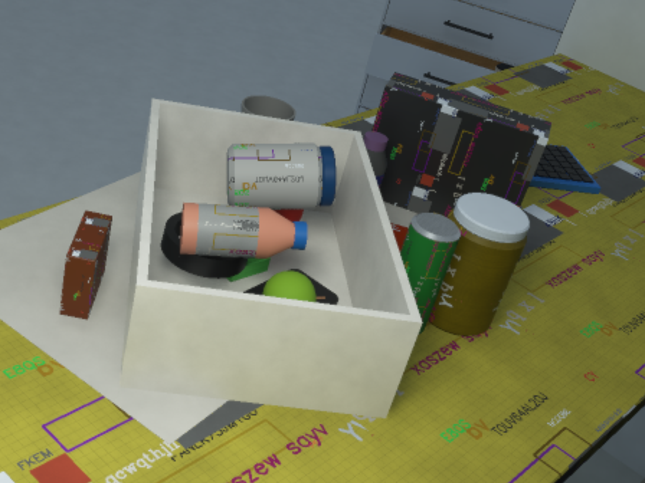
the box at pixel column 85, row 265 depth	90.0 cm
spatial distance the can at pixel column 428, row 258 to point column 231, row 420	27.1 cm
the jar at pixel column 281, row 176 z distance from camera	103.3 cm
d(point column 314, row 308, point column 232, row 114)	37.6 cm
